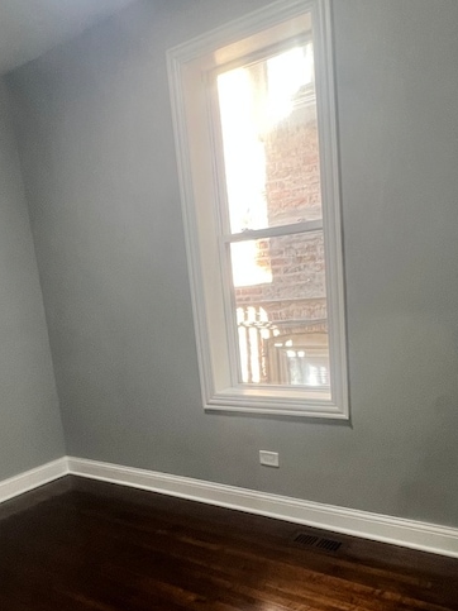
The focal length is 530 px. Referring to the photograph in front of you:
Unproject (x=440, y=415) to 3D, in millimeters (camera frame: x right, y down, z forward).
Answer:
(985, 521, 2432)

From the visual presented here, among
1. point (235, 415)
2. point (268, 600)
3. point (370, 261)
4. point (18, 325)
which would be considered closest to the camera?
point (268, 600)

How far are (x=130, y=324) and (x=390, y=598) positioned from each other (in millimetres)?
2264

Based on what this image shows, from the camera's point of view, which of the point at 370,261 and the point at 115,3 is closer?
the point at 370,261

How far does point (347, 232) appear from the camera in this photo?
2643 mm

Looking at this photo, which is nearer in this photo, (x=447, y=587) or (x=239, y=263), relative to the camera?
(x=447, y=587)

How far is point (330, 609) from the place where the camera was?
2.04 meters

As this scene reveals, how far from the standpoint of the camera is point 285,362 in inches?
122

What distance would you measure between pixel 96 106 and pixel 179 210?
0.89m

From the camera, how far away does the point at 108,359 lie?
3688 mm

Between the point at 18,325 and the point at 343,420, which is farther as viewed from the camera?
the point at 18,325

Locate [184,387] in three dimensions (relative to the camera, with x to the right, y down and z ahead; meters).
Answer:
(-0.29, 0.54, 3.33)

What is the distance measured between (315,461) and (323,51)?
1.99 meters

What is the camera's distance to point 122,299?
355cm

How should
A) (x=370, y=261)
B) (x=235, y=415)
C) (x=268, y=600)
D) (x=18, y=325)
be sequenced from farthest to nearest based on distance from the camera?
1. (x=18, y=325)
2. (x=235, y=415)
3. (x=370, y=261)
4. (x=268, y=600)

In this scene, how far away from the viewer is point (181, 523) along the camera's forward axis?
2990 millimetres

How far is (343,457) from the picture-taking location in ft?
8.94

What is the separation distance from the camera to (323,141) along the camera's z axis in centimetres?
266

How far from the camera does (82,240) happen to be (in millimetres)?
3699

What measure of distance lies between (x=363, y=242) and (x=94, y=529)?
7.28ft

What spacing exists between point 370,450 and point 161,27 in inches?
100

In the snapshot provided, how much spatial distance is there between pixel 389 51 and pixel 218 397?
1915 millimetres

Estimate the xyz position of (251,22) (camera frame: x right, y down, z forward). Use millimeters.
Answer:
(102, -1346, 2865)
